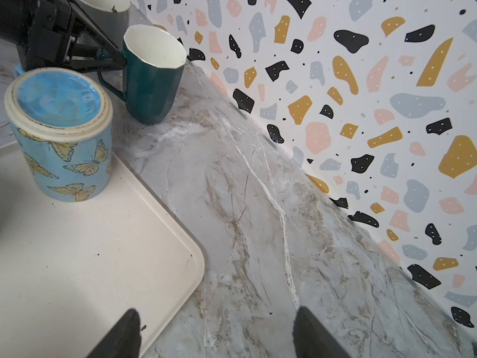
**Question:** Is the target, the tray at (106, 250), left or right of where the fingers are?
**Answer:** It's left for the tray at (106, 250).

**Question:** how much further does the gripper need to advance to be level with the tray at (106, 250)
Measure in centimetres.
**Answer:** It's 15.1 cm.

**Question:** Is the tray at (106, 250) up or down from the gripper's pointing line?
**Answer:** It's down.

